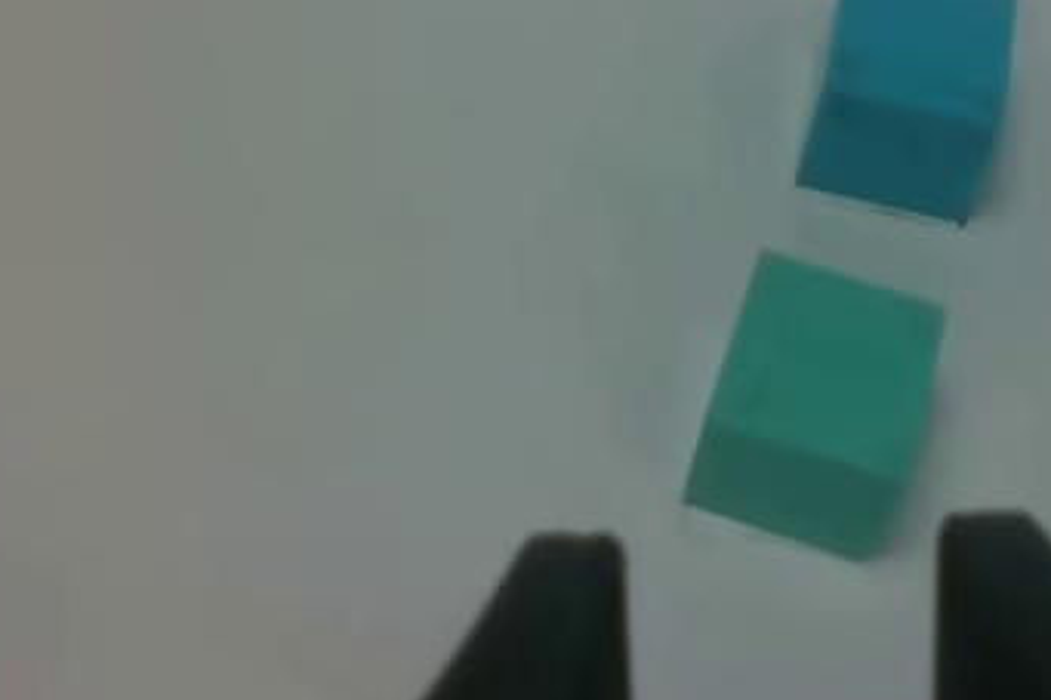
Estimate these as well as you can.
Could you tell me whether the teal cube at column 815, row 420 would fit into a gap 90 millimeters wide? Yes
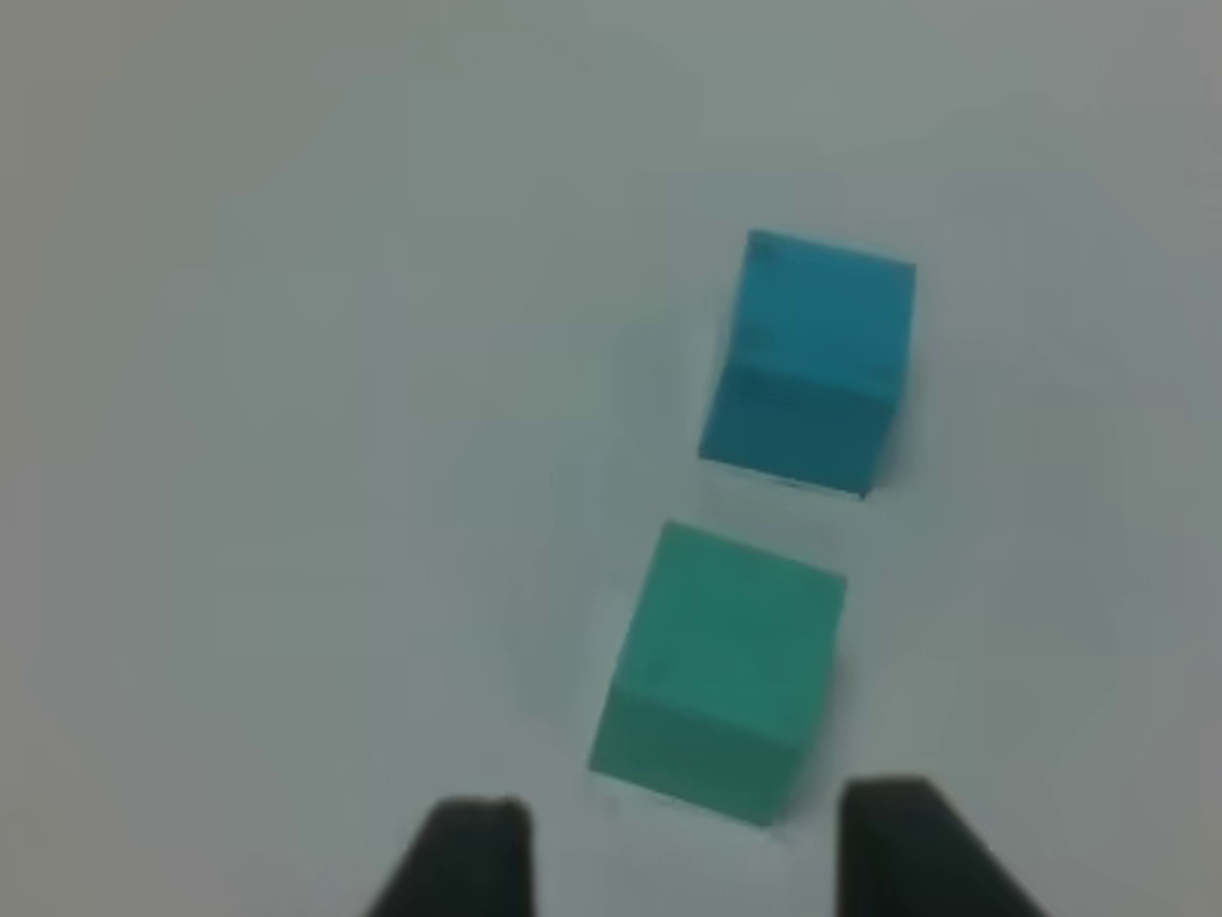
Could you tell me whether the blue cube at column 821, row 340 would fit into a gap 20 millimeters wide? No
